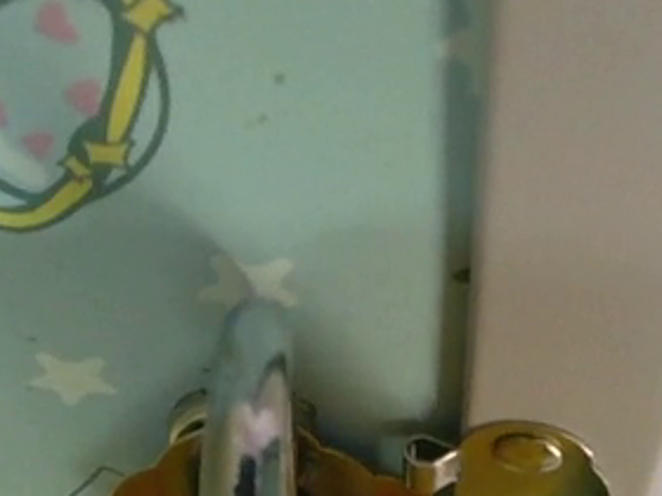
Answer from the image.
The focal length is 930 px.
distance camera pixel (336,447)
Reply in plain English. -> From the look of it, pixel (336,447) is 8.2 centimeters from the camera.
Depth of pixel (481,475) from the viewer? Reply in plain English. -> Pixel (481,475) is at a depth of 8.0 centimeters.
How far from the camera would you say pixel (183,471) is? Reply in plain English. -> From the look of it, pixel (183,471) is 8.0 centimeters from the camera.
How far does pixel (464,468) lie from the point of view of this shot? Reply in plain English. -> The range from the camera to pixel (464,468) is 7.9 centimeters.
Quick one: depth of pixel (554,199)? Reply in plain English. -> From the viewpoint of this photo, pixel (554,199) is 6.1 centimeters away.
